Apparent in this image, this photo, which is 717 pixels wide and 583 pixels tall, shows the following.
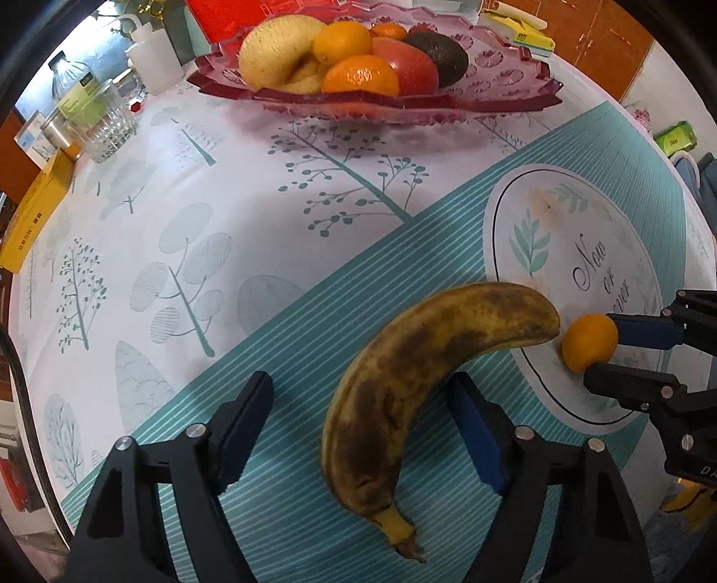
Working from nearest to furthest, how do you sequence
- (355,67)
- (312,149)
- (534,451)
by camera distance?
(534,451), (355,67), (312,149)

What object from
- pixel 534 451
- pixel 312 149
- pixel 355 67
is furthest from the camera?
pixel 312 149

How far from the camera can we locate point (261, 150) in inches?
6.68

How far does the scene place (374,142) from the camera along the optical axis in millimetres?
168

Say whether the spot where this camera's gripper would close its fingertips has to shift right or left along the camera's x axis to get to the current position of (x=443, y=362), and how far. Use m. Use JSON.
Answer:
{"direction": "right", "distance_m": 0.033}

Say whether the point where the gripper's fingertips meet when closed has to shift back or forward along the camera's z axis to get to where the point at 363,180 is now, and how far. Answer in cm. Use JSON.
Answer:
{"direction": "forward", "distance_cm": 2.7}

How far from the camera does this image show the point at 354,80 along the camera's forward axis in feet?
0.333

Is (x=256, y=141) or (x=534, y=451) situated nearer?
(x=534, y=451)

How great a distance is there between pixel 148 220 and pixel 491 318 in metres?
0.228

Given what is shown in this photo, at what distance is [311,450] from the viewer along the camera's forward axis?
0.374ft

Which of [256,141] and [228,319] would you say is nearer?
[228,319]

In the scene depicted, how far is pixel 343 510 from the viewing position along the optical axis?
0.105 m

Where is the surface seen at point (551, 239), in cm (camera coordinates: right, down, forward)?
(12.9, -4.3, 14.5)

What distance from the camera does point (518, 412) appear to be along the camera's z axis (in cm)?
11.6

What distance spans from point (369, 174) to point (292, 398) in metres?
0.136

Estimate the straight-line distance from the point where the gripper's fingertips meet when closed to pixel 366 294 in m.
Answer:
0.040

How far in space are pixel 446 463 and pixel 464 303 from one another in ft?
0.251

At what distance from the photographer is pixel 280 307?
134mm

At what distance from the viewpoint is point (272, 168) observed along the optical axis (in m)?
0.163

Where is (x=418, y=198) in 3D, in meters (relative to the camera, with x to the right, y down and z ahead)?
(0.037, -0.063, 0.153)

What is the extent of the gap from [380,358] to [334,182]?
114 mm

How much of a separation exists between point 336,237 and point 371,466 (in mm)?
112

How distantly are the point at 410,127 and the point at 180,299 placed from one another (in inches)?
7.73

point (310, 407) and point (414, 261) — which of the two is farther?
point (414, 261)

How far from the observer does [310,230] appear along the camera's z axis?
14.7 cm

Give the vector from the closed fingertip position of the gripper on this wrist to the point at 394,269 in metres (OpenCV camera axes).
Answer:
(0.020, -0.052, 0.009)

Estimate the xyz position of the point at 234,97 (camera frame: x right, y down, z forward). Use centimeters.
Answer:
(-5.8, -9.8, 9.5)
